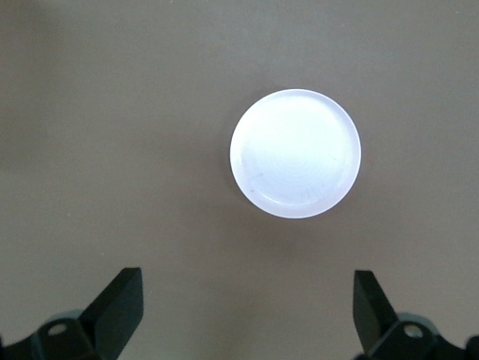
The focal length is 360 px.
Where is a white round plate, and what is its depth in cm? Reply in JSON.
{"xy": [295, 150], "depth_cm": 52.5}
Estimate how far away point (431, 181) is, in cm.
53.4
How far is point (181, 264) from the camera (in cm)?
55.4
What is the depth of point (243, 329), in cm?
56.8
